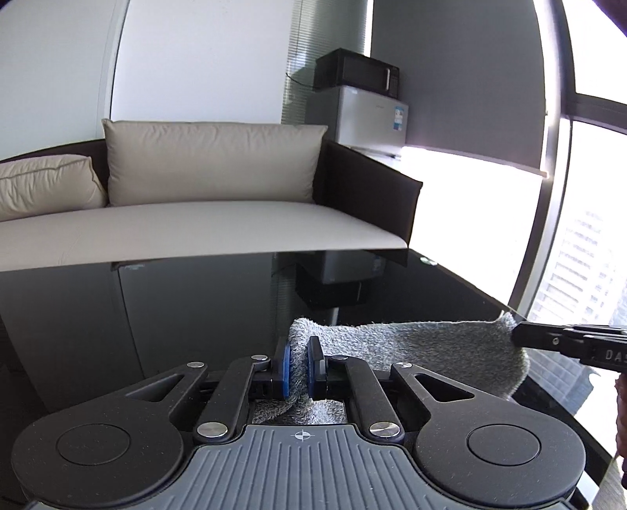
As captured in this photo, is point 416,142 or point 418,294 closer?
point 418,294

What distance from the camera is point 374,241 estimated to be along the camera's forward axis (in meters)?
0.830

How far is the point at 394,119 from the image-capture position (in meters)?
1.470

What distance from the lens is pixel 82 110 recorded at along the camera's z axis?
98.6 cm

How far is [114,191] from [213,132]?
48.5 centimetres

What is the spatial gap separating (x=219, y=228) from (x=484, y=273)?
1.209m

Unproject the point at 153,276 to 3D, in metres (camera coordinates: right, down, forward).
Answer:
(-0.228, 0.003, 0.413)

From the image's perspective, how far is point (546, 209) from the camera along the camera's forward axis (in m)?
0.866

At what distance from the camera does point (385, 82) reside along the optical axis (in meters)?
1.465

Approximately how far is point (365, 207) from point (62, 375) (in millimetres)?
1099

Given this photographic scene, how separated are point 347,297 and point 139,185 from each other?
1.010 meters

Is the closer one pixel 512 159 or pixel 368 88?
pixel 512 159

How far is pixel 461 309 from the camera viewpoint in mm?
406

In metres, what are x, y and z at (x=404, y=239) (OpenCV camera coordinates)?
(0.345, -0.117, 0.928)

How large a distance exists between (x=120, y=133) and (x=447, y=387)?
128.2 cm

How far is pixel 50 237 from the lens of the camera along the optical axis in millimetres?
620

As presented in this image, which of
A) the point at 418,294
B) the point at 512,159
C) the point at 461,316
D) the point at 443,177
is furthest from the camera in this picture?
the point at 443,177

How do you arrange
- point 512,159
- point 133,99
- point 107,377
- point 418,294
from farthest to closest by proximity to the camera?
1. point 133,99
2. point 512,159
3. point 418,294
4. point 107,377

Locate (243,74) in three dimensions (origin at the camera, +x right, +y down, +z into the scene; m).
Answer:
(-0.295, -1.032, 1.230)

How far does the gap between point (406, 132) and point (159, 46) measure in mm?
1482

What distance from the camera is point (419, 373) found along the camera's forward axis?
89mm

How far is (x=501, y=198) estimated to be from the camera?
42.05 inches

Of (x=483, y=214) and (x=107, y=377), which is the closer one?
(x=107, y=377)
